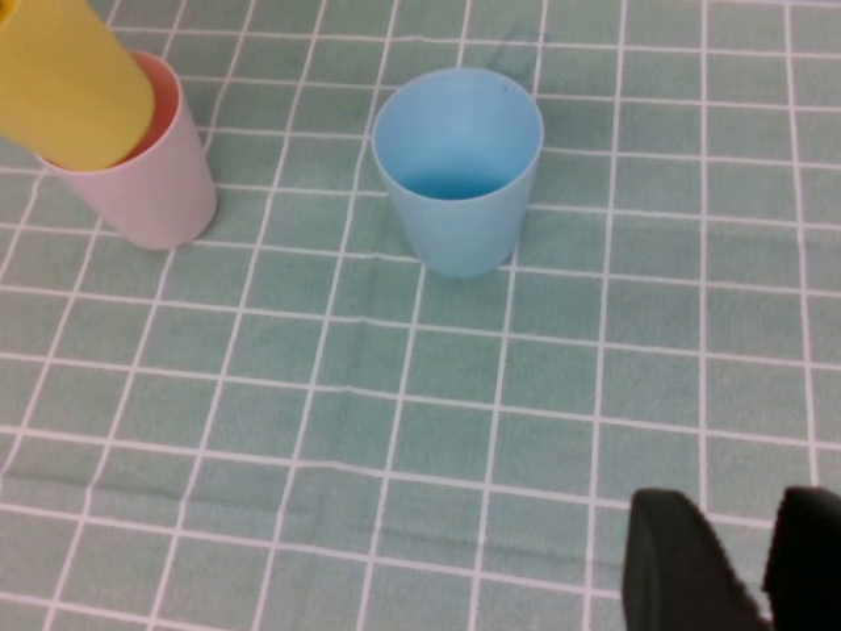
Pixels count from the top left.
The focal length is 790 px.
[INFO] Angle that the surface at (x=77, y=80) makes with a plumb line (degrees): 5 degrees
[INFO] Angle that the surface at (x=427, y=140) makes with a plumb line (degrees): 12 degrees
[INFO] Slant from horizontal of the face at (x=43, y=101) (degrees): 81 degrees
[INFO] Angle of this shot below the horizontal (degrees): 63 degrees
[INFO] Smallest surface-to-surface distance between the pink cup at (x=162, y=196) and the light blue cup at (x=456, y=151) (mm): 93 mm
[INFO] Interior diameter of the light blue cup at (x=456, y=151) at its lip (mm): 72 mm
